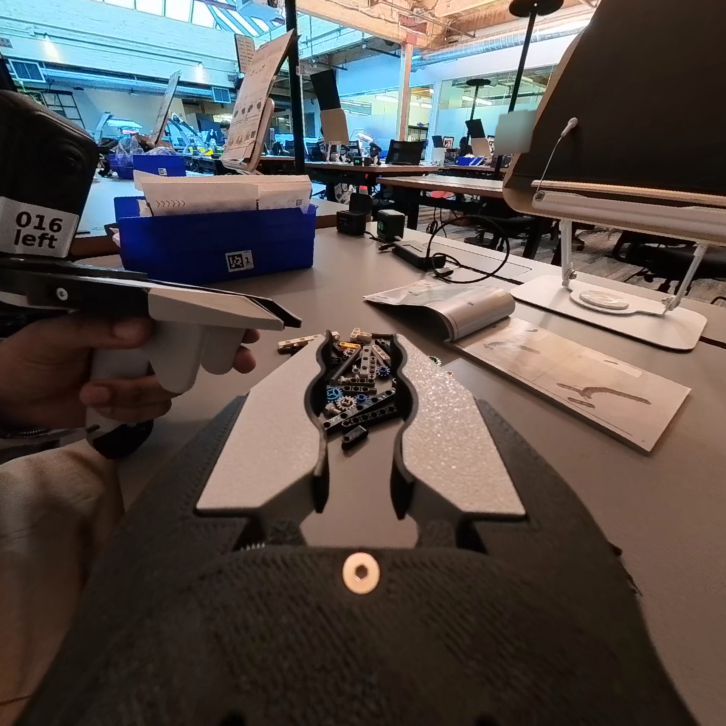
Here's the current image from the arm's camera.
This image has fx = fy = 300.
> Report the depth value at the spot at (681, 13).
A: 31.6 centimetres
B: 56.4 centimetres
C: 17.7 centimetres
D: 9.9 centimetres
A: 31.6 centimetres
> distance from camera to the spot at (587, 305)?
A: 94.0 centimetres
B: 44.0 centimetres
B: 44.0 centimetres
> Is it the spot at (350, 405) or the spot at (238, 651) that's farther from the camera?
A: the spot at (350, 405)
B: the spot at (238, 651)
A: the spot at (350, 405)
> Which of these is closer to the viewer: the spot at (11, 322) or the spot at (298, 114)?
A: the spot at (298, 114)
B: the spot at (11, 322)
B: the spot at (11, 322)
